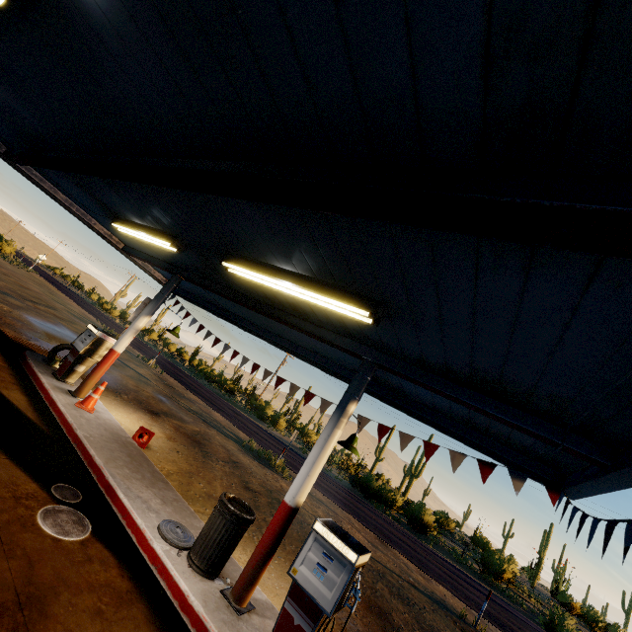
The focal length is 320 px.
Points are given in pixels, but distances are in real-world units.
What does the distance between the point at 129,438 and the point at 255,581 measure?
4706 millimetres

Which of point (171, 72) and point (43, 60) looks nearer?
point (171, 72)

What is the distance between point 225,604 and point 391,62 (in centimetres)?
588

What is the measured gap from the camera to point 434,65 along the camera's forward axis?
1441 mm

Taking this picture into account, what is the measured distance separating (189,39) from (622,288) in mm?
3126

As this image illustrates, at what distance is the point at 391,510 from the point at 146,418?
2055 centimetres

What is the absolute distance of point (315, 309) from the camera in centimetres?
538

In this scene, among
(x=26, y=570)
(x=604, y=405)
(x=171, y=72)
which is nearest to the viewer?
(x=171, y=72)

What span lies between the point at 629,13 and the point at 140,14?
2665 mm

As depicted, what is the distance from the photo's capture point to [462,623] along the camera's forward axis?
8.98 meters

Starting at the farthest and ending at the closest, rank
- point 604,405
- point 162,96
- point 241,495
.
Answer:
point 241,495, point 604,405, point 162,96

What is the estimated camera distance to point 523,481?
5.52 meters

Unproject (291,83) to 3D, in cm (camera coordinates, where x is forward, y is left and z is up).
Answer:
(193, 15, 142)

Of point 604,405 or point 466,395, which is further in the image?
point 466,395

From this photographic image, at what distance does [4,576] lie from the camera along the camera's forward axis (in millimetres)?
3012

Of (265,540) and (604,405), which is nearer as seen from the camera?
(604,405)

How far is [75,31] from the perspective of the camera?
2.65 meters

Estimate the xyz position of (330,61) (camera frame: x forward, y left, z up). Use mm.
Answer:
(1688, -76, 1358)

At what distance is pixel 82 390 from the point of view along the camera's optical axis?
308 inches

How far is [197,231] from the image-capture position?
5.36 metres

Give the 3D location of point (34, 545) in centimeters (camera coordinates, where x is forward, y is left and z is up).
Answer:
(351, 313, -255)

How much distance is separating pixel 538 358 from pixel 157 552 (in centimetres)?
532

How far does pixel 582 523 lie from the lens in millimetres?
3672
